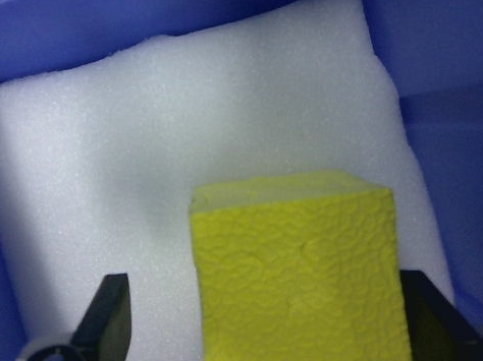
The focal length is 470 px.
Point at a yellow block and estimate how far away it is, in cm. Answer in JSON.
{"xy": [297, 258], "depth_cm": 13.3}
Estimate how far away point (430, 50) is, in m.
0.16
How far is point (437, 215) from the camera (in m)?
0.19
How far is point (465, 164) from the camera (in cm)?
15.6
